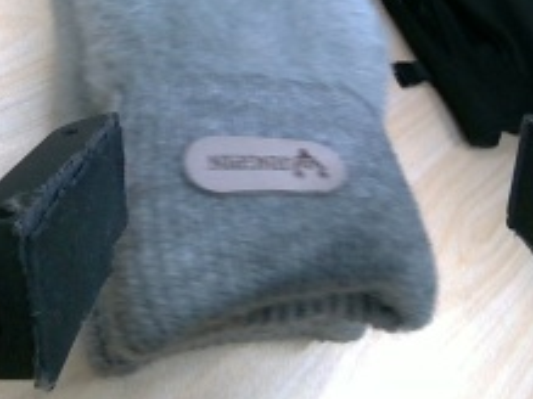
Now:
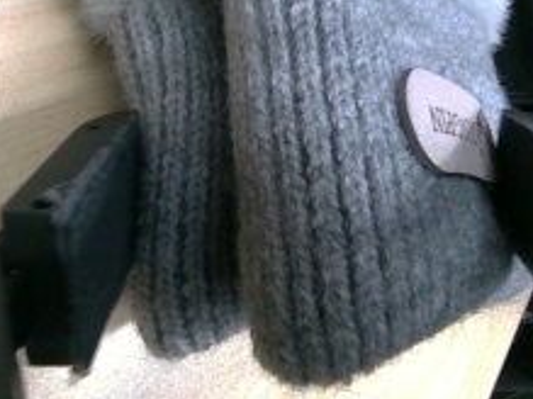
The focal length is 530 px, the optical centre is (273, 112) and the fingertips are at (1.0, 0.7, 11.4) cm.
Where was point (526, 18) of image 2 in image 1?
[532, 47]
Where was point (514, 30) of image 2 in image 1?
[519, 61]
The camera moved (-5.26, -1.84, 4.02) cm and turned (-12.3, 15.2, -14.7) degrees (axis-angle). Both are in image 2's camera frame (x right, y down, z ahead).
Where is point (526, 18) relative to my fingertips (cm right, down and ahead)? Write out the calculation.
Same point in image 1: (532, 47)
Lens distortion: small
Without the rotation = (532, 47) rotated by (12.3, -15.2, 14.7) degrees = (403, -13)
Shift in x = 403 - 526 = -123 px
Pixels from centre = 403 - 273 = 130 px
Depth = (focal length * move right - pixels from centre * move ahead) / shift = (530 * (-5.26) - 130 * 4.02) / (-123) = (-2787.8 - 522.6) / (-123) = -3310.4 / (-123) = 26.9 cm
Right of the camera ~ 13.0 cm
Down from the camera ~ -4.8 cm
Offset = (right, down, depth) - fingertips = (13.0, -4.8, 26.9) - (1.0, 0.7, 11.4) = (12.0, -5.5, 15.5) cm
Between the fingers? no
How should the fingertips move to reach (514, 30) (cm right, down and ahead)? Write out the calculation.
Same point in image 1: (519, 61)
Lens distortion: small
Without the rotation = (519, 61) rotated by (12.3, -15.2, 14.7) degrees = (388, -3)
Shift in x = 388 - 514 = -126 px
Pixels from centre = 388 - 273 = 115 px
Depth = (focal length * move right - pixels from centre * move ahead) / shift = (530 * (-5.26) - 115 * 4.02) / (-126) = (-2787.8 - 462.3) / (-126) = -3250.1 / (-126) = 25.8 cm
Right of the camera = (x - centre x) * depth / focal length = (514 - 273) * 25.8 / 530 = 11.7 cm
Down from the camera = (y - centre y) * depth / focal length = (30 - 112) * 25.8 / 530 = -4.0 cm
Offset = (right, down, depth) - fingertips = (11.7, -4.0, 25.8) - (1.0, 0.7, 11.4) = (10.7, -4.7, 14.4) cm
Between the fingers? no
